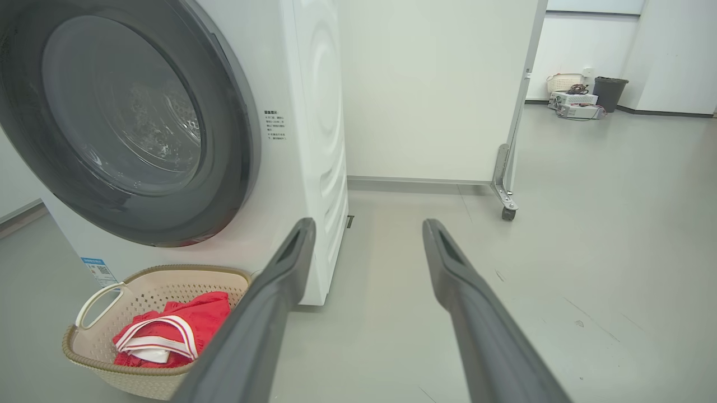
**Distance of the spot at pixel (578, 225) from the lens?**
It's roughly 92.9 cm from the lens.

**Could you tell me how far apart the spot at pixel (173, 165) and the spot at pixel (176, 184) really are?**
Close to 4.7 cm.

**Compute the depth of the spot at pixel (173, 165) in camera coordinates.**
I'd say 52.2 cm.

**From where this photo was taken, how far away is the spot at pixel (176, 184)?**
It's roughly 50.4 cm from the lens.

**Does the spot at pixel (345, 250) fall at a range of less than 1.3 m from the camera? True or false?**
true

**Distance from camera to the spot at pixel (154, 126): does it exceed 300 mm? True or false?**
true

